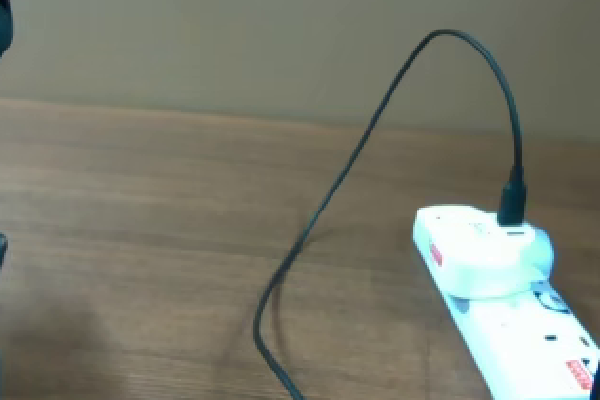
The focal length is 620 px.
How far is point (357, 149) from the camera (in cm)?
58.8
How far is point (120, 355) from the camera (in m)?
0.337
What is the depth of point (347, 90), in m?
0.645
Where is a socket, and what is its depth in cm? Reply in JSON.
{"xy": [530, 360], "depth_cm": 31.7}
